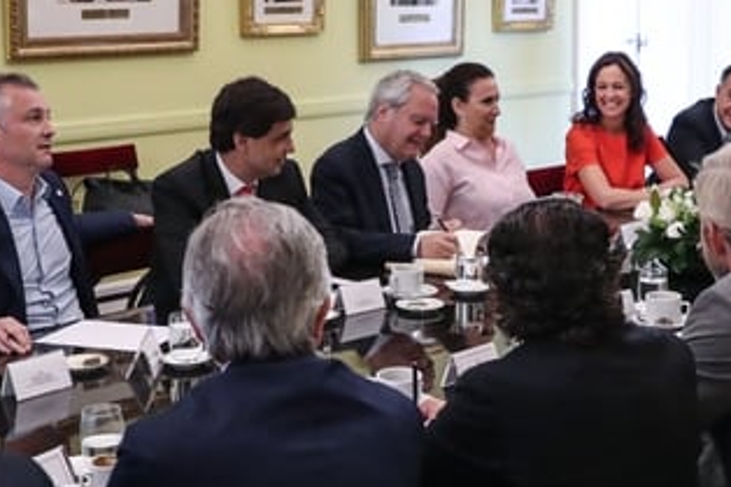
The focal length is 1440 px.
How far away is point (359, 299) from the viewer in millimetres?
3781

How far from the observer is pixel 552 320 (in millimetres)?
2205

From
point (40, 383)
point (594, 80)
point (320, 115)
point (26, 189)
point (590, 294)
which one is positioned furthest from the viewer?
point (320, 115)

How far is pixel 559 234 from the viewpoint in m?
2.31

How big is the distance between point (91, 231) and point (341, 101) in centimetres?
233

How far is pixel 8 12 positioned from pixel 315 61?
5.72 feet

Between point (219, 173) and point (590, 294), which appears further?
point (219, 173)

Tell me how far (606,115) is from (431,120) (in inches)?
56.9

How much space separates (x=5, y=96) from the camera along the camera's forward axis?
386 centimetres

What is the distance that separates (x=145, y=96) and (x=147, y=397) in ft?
12.1

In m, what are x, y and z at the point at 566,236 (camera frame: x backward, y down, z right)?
(-2.30, -0.01, 0.32)

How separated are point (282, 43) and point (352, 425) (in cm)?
530

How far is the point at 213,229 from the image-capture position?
2142 millimetres

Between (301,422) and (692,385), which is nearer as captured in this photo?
(301,422)

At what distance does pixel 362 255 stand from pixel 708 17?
581 centimetres

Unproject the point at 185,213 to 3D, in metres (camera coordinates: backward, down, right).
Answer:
(-4.30, -0.09, -0.53)

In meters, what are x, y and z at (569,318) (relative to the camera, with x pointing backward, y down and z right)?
(-2.20, 0.11, 0.31)

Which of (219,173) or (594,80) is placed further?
(594,80)

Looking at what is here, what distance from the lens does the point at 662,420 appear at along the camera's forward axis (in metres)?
2.19

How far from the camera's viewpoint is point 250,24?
6.87m

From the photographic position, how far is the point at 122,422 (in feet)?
8.87

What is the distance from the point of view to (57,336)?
3508mm

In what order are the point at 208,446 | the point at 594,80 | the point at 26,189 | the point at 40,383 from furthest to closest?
the point at 594,80 > the point at 26,189 > the point at 40,383 > the point at 208,446
